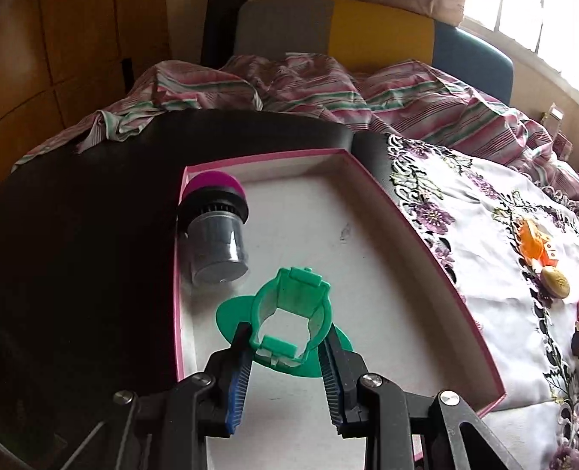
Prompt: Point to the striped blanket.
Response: (330, 89)

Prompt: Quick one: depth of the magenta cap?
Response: approx. 8.2 inches

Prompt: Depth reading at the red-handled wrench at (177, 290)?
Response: I can't spot any red-handled wrench.

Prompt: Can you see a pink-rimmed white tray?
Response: yes

